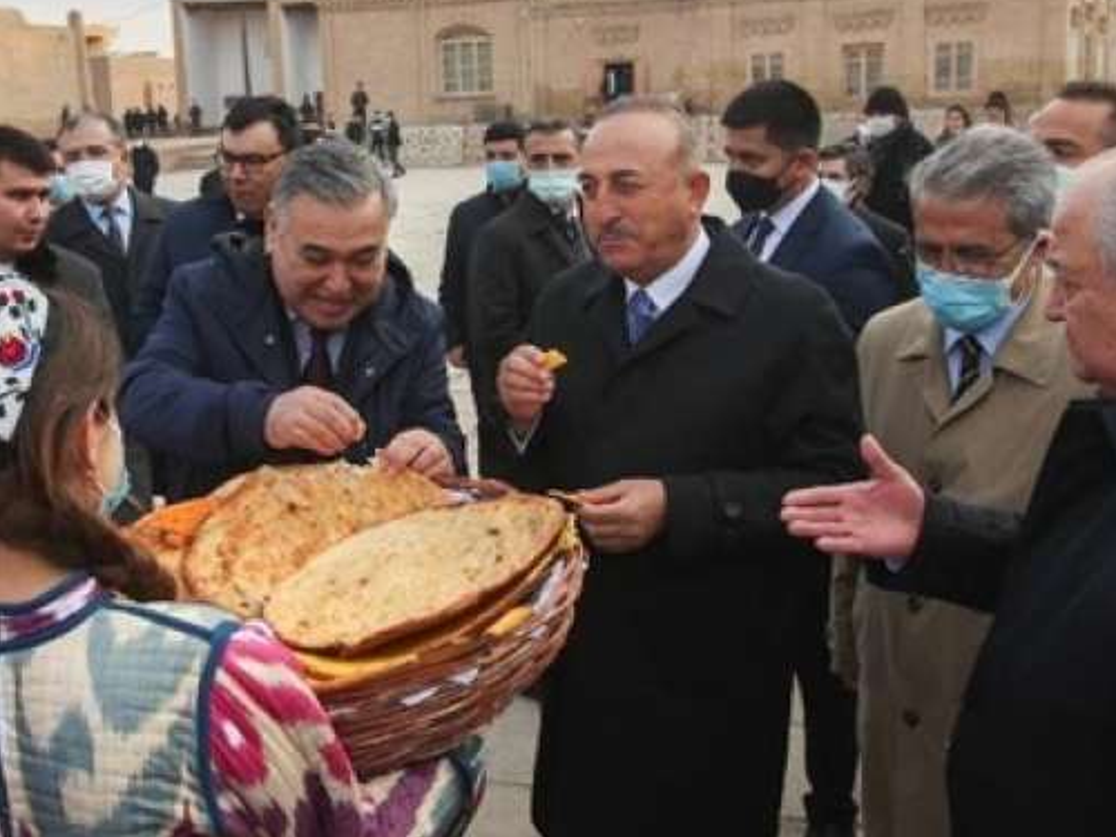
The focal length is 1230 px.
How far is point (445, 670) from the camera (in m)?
1.514
